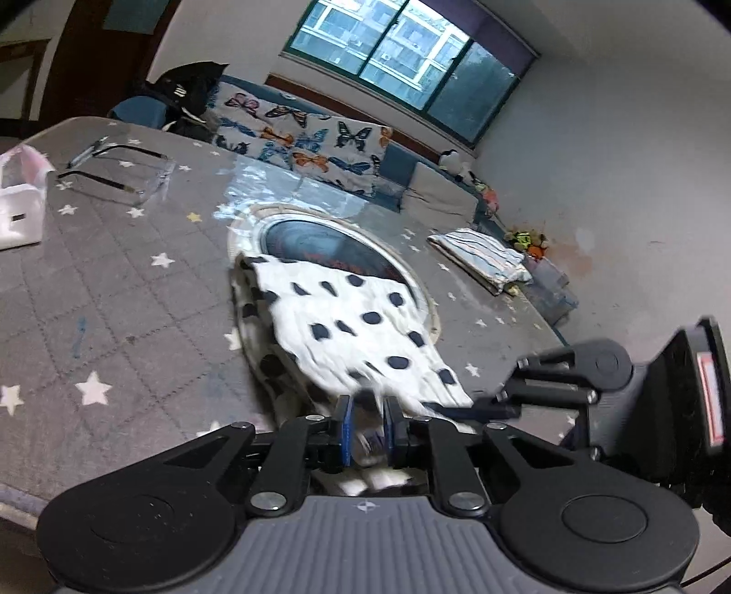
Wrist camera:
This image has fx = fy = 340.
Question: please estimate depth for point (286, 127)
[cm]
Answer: 173.2

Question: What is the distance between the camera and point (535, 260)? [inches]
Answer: 80.5

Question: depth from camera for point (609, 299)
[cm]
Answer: 174.4

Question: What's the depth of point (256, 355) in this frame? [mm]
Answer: 260

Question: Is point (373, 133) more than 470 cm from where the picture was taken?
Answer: No

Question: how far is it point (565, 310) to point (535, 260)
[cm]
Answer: 38.3

